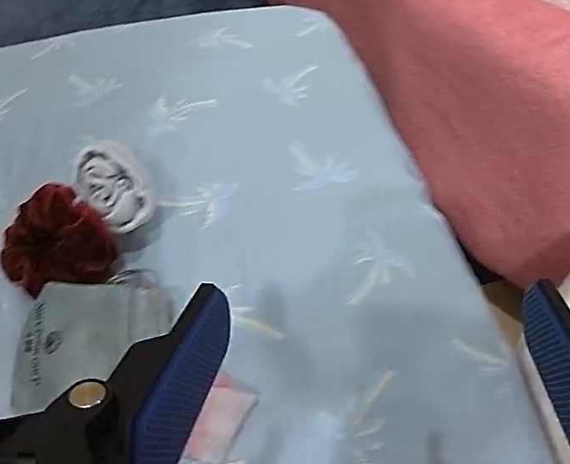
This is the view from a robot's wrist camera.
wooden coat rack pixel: not found
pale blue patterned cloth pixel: 283,277
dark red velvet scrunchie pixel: 56,243
